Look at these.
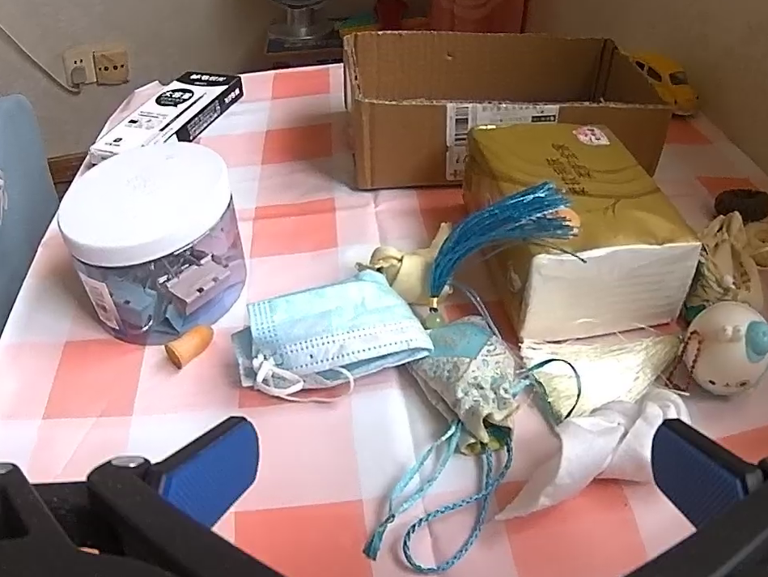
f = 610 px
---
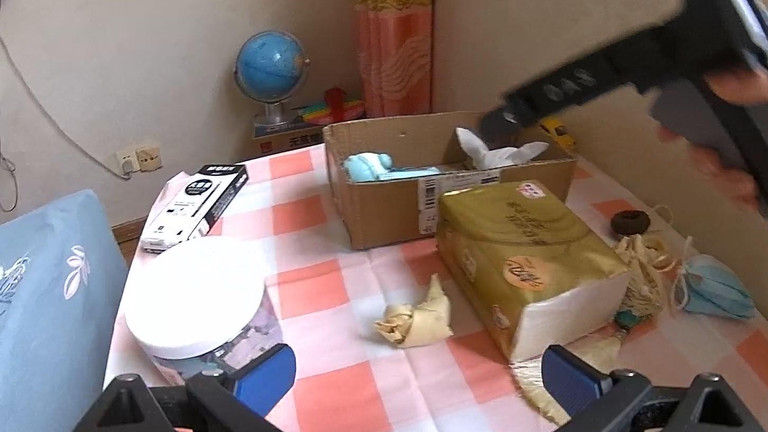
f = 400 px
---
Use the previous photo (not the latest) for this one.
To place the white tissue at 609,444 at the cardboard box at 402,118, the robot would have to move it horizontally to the left in the image.
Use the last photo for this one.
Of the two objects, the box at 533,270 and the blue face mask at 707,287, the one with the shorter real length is the blue face mask.
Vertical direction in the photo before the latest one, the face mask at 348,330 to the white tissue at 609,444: down.
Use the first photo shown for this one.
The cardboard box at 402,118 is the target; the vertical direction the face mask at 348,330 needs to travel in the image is up.
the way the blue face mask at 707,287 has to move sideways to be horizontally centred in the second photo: left.
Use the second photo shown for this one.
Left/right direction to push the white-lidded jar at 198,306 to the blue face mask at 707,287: right.
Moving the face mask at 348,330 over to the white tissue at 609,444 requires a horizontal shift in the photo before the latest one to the right.
